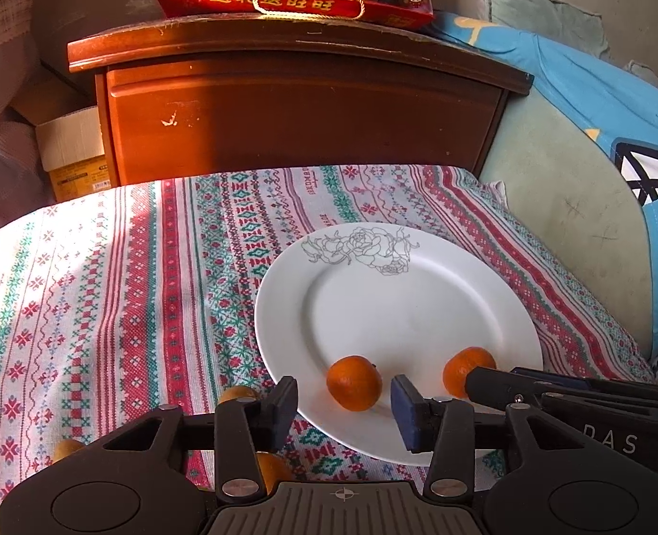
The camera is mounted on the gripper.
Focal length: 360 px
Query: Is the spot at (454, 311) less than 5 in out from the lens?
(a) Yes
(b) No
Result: (b)
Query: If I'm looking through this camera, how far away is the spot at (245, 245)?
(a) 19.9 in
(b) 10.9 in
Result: (b)
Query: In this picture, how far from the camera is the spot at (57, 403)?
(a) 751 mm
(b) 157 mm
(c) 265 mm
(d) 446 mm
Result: (b)
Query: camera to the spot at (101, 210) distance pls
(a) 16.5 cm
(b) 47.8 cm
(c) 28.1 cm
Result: (c)
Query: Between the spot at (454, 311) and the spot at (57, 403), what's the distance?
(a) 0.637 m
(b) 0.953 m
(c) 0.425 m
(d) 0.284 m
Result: (d)
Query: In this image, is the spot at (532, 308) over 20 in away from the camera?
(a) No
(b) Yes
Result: (a)
